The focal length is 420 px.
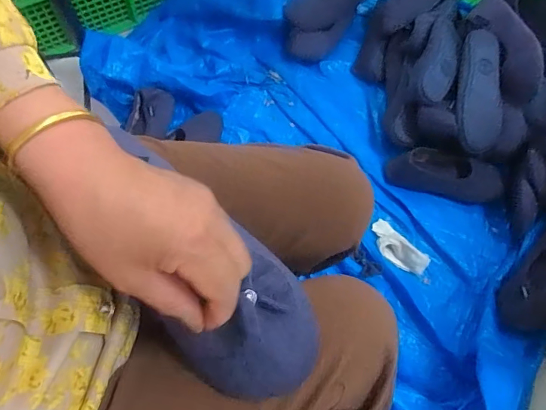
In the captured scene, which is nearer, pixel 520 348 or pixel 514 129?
pixel 520 348

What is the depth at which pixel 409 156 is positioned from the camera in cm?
92.8

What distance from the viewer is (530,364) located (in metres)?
0.729

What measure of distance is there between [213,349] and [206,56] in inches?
34.25

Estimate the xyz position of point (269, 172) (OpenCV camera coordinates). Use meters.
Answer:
(-0.003, -0.029, 0.380)

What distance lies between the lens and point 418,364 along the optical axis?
771 millimetres

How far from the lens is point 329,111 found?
100.0 cm

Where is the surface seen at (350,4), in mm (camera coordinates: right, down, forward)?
(190, -493, 1044)

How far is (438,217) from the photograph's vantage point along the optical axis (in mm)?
908

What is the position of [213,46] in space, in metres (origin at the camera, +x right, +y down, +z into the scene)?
(-0.146, -0.389, 1.046)

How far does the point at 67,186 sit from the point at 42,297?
8.7 cm

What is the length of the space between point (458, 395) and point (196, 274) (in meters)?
0.694

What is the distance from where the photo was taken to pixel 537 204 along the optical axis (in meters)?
0.852

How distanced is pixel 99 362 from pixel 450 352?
0.698 m

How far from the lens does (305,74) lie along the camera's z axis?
102.2 centimetres

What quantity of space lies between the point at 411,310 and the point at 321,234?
0.534m

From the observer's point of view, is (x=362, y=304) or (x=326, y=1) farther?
(x=326, y=1)

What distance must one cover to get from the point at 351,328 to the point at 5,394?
0.792 feet

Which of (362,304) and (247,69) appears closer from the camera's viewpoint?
(362,304)

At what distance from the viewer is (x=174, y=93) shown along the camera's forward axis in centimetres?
93.4

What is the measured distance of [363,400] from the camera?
1.198ft

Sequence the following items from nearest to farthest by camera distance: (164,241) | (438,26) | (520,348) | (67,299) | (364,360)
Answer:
1. (164,241)
2. (67,299)
3. (364,360)
4. (520,348)
5. (438,26)

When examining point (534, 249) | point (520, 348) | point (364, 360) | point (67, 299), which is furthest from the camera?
point (534, 249)
